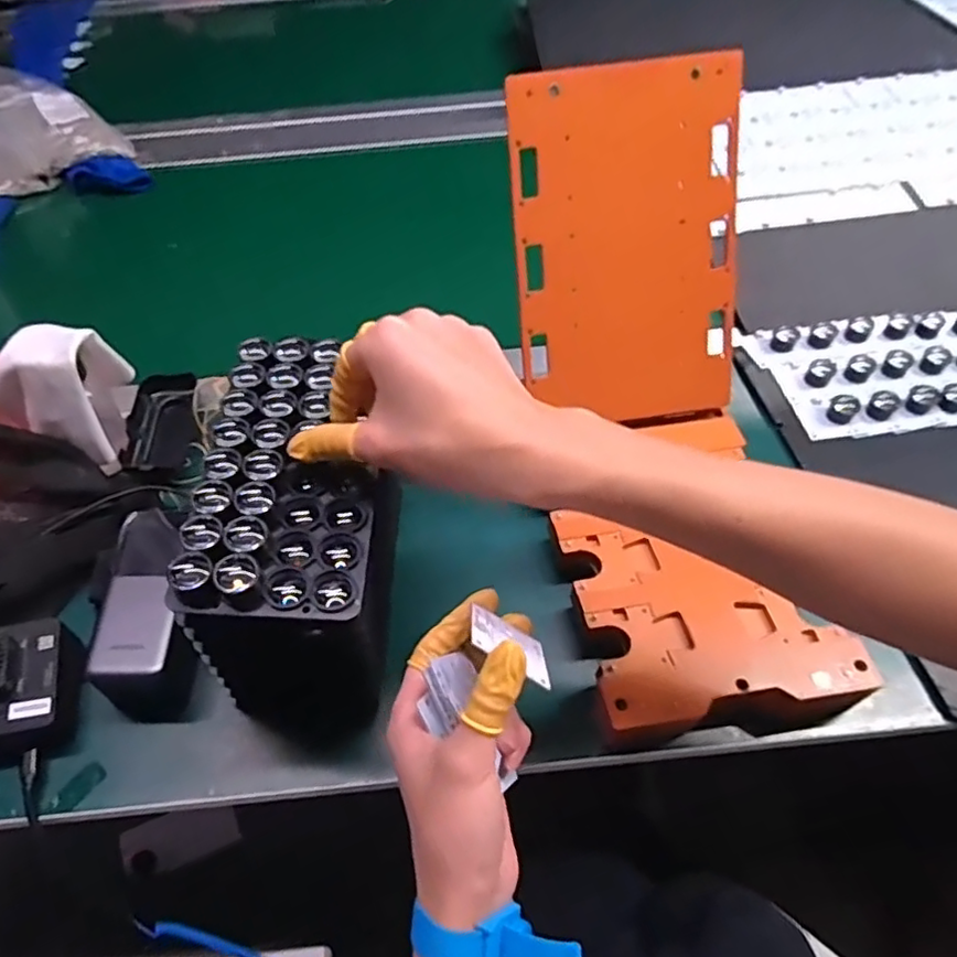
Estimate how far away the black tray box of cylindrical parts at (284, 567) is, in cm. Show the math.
Edges: (326, 338), (286, 736)
Real span ≈ 26.4 cm
Span in pixels = sqrt((326 - 286)^2 + (736 - 338)^2) = 400 px
Focal length ≈ 680 px
Depth = focal length * real span / span in pixels = 680 * 26.4 / 400 = 44.9 cm
